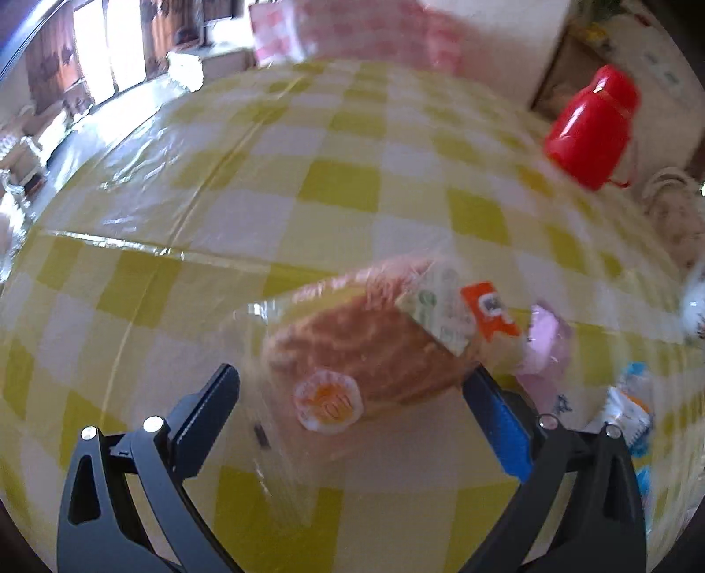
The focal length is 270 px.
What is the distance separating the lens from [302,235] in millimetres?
163

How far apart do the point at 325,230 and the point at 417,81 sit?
44.0 cm

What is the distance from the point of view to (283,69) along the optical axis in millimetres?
344

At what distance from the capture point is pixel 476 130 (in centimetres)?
30.2

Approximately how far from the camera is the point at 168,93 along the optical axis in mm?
1981

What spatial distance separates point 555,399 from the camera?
0.365 ft

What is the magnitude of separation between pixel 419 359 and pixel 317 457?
6.5 centimetres

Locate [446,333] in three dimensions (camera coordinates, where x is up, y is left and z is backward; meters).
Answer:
(-0.015, -0.034, -0.093)

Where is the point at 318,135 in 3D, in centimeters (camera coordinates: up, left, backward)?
(14.8, 3.2, -22.7)

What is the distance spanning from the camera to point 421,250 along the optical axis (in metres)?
0.17

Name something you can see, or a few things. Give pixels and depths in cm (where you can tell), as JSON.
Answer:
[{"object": "pink packet", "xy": [547, 344], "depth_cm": 12.5}, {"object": "clear wrapper", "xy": [370, 352]}]

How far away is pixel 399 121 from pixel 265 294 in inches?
10.09

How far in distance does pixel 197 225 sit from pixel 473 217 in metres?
0.20

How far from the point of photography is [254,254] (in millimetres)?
152

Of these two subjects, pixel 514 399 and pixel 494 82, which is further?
pixel 494 82

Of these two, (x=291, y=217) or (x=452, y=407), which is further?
(x=291, y=217)

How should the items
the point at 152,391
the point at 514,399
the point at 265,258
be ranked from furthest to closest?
the point at 265,258 → the point at 152,391 → the point at 514,399

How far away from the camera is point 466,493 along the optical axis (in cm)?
10.0
